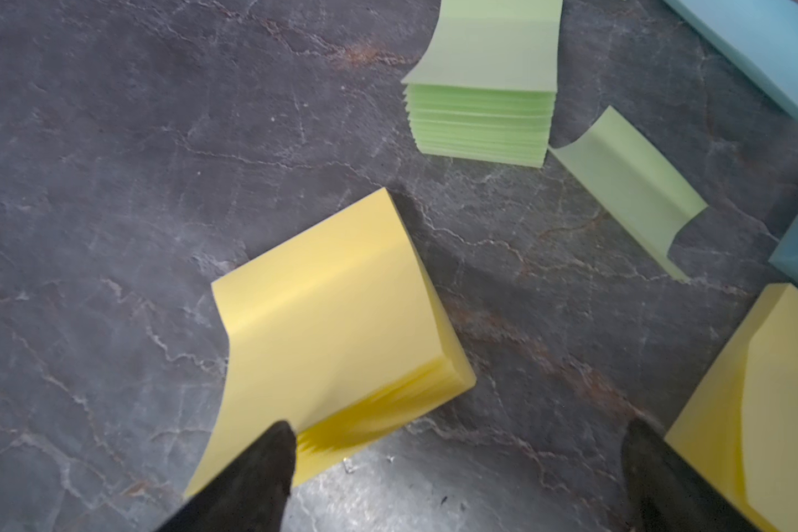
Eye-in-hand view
1. how to center the jaws on the thin green page at pixel (615,163)? left or right, up or down, how much
[A] left: 2.5 inches, then down: 1.8 inches
[B] right: 2.5 inches, then down: 1.8 inches
[C] left: 2.5 inches, then up: 1.8 inches
[D] right: 2.5 inches, then up: 1.8 inches
D
2. How far must the jaws travel forward to reach the level of the thin green page at pixel (615,163)?
[A] 5.8 inches
[B] 3.2 inches
B
3. With 1.3 inches more along my pointing direction, would I still be short of the curled yellow page at pixel (346,290)?
[A] Yes
[B] No
A
4. Give me the in-plane correction for aiming the gripper at the curled yellow page at pixel (346,290).
[A] left: 1.6 inches, then up: 0.4 inches
[B] right: 1.6 inches, then up: 0.4 inches
A
